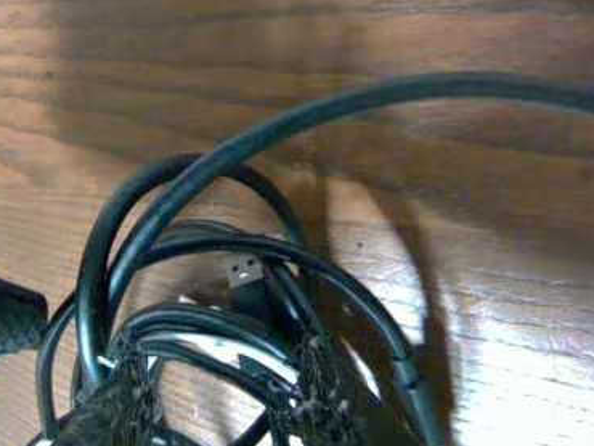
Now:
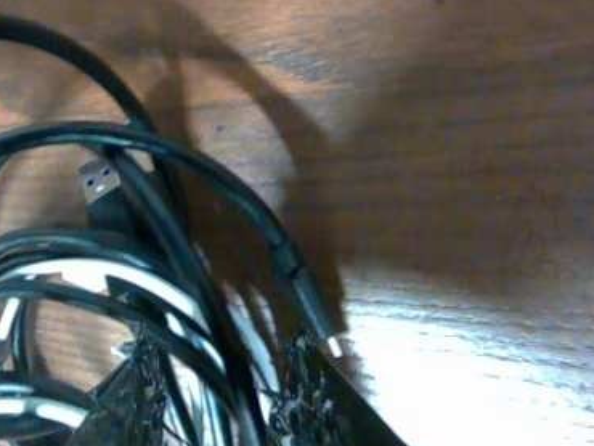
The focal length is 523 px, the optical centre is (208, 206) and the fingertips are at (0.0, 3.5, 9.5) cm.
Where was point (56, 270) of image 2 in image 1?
[198, 341]
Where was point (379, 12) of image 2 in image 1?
[525, 175]
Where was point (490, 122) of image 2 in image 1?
out of view
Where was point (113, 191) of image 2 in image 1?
[255, 281]
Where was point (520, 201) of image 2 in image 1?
out of view
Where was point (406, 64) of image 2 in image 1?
[546, 225]
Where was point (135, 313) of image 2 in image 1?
[261, 388]
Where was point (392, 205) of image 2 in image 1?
[514, 344]
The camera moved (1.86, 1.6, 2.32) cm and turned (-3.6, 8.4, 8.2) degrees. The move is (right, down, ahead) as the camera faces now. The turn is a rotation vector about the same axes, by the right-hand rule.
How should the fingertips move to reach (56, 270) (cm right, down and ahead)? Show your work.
In image 1: (198, 341)
Lens distortion: small
Corrected for the turn = (198, 341) rotated by (3.6, -8.4, -8.2) degrees = (139, 313)
Parallax in x = 139 - 56 = 83 px
Pixels from centre = 139 - 208 = -69 px
Depth = (focal length · move right - pixels from centre · move ahead) / parallax = (523 · 1.86 - (-69) · 2.32) / 83 = (972.78 - (-160.08)) / 83 = 1132.86 / 83 = 13.6 cm
Right of the camera = (x - centre x) · depth / focal length = (56 - 208) · 13.6 / 523 = -4.0 cm
Down from the camera = (y - centre y) · depth / focal length = (270 - 206) · 13.6 / 523 = 1.7 cm
From the fingertips = (right, down, depth) - fingertips = (-4.0, 1.7, 13.6) - (0.0, 3.5, 9.5) = (-4.0, -1.8, 4.1) cm
Between the fingers? no
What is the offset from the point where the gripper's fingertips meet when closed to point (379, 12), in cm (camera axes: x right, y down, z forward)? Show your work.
In image 1: (525, 175)
Lens distortion: small
Corrected for the turn = (525, 175) rotated by (3.6, -8.4, -8.2) degrees = (421, 108)
Parallax in y = 108 - 12 = 96 px
Pixels from centre = 108 - 206 = -98 px
Depth = (focal length · move down - pixels from centre · move ahead) / parallax = (523 · 1.6 - (-98) · 2.32) / 96 = (836.8 - (-227.36)) / 96 = 1064.16 / 96 = 11.1 cm
Right of the camera = (x - centre x) · depth / focal length = (379 - 208) · 11.1 / 523 = 3.6 cm
Down from the camera = (y - centre y) · depth / focal length = (12 - 206) · 11.1 / 523 = -4.1 cm
From the fingertips = (right, down, depth) - fingertips = (3.6, -4.1, 11.1) - (0.0, 3.5, 9.5) = (3.6, -7.6, 1.6) cm
Between the fingers? no
